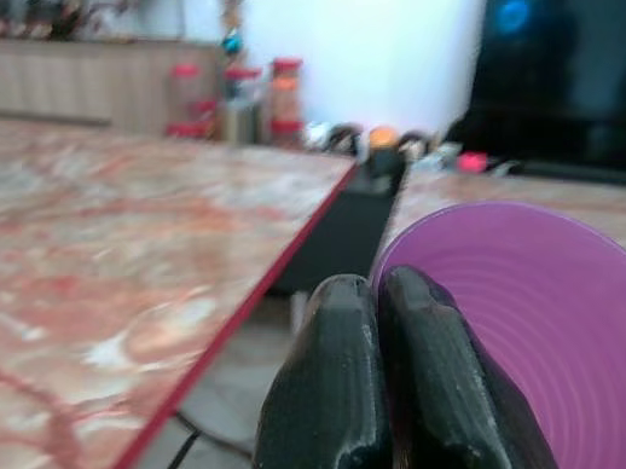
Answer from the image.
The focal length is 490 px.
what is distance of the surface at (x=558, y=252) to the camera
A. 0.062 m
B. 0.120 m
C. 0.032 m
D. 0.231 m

B

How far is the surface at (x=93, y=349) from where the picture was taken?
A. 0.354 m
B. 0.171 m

A

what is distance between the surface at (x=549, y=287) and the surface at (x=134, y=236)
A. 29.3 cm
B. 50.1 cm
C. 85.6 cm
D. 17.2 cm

B

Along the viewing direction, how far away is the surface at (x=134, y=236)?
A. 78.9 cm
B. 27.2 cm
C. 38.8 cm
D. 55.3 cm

D

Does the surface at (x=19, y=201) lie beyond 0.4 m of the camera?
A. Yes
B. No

A

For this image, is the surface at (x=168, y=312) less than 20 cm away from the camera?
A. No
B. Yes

A

